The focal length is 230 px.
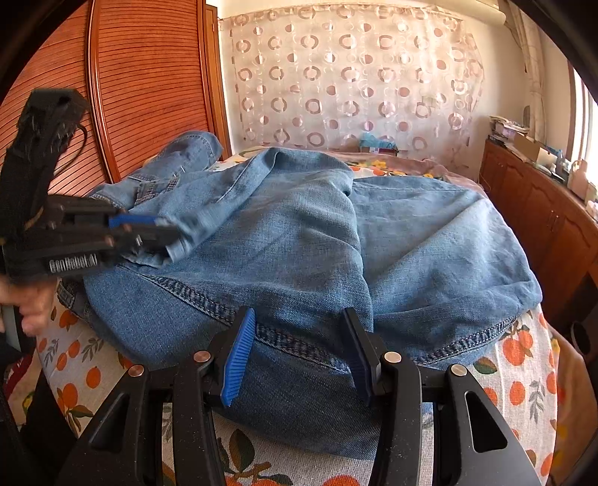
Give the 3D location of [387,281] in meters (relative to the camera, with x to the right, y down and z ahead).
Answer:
(0.063, 0.018, 0.154)

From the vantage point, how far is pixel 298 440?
9.1 cm

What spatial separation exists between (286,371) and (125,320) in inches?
4.56

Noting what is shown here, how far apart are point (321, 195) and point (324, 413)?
0.178 m

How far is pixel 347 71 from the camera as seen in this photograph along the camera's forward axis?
139.3 centimetres

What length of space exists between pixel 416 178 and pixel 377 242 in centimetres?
19.5

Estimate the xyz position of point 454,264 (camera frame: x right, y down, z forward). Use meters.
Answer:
(0.133, 0.007, 0.165)

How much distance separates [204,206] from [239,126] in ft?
7.153

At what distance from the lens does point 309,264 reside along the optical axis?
0.529 feet

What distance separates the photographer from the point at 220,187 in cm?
23.2

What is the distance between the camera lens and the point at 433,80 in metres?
1.185

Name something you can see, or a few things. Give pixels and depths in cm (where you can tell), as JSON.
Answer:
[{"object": "pants", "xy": [299, 239], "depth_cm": 18.3}, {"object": "bed", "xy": [523, 374]}]

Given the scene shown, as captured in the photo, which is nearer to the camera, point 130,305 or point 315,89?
point 130,305

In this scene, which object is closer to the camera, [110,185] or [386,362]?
[386,362]

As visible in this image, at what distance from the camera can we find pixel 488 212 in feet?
0.764

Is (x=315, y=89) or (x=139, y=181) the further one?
(x=315, y=89)

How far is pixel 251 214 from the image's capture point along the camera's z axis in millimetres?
207

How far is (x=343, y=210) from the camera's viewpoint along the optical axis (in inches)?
8.14
